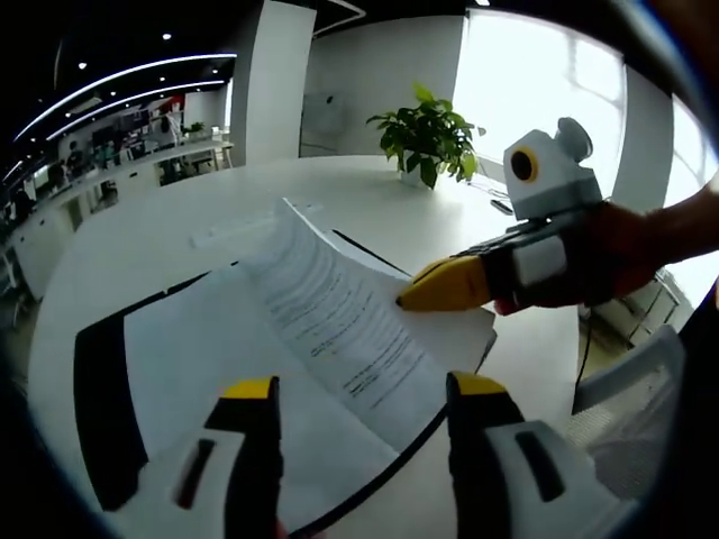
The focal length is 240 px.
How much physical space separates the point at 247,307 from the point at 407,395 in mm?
187

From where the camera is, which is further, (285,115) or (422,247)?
(285,115)

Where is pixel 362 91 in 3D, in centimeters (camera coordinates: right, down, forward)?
(0.0, -223.5, 235.5)

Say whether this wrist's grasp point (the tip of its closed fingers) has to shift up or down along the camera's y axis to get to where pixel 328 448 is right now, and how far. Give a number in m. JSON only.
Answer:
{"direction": "down", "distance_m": 0.073}

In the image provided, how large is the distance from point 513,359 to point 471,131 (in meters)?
0.77

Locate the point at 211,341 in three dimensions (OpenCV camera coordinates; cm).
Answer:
(-15.2, 7.3, 19.6)

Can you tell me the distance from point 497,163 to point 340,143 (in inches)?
79.38

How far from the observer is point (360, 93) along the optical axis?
7.823 ft

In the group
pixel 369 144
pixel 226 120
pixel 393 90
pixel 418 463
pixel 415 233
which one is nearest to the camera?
pixel 418 463

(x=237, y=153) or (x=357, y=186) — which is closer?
(x=357, y=186)

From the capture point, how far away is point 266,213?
1.510ft

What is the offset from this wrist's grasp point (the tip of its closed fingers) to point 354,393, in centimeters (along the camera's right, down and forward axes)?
(-1.0, 4.4, 6.2)

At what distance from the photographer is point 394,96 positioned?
85.52 inches

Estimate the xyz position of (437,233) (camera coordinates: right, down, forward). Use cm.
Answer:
(16.2, -7.9, 48.7)

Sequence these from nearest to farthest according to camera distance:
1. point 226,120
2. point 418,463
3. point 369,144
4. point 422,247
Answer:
point 418,463
point 422,247
point 369,144
point 226,120

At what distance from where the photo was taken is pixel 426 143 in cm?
66.0

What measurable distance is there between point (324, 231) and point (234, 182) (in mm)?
464

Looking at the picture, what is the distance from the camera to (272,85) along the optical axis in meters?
1.91

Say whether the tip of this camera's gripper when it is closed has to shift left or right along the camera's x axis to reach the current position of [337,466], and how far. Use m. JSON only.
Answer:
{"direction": "left", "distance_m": 0.021}

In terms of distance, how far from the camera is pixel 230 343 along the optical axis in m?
0.20

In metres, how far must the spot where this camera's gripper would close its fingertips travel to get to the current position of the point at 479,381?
0.06

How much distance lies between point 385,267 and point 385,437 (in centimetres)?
22.9

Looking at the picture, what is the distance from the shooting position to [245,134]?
2.08m

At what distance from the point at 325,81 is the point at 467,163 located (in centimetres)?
305.9

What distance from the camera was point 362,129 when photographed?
8.540 feet

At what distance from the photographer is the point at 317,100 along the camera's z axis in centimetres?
270.0
